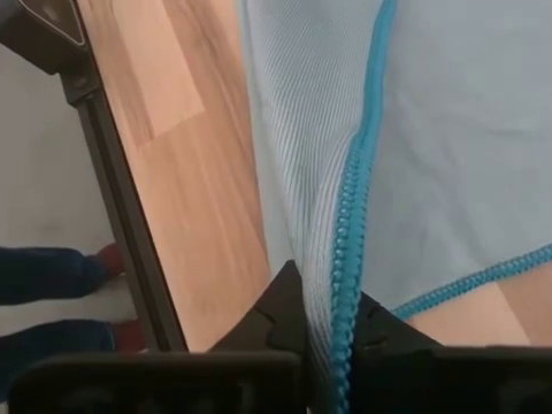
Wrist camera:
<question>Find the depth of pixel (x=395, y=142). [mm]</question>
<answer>175 mm.</answer>
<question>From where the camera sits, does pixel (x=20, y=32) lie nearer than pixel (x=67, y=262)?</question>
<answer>Yes.</answer>
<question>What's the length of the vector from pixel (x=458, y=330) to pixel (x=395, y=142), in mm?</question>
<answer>86 mm.</answer>
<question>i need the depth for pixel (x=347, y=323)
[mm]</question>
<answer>68 mm.</answer>
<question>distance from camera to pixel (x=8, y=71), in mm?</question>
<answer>1372 mm.</answer>
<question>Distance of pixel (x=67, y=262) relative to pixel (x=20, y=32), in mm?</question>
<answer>901 mm.</answer>
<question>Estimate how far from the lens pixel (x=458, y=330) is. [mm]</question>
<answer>156 mm.</answer>
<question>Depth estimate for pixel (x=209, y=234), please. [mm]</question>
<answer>191 mm.</answer>
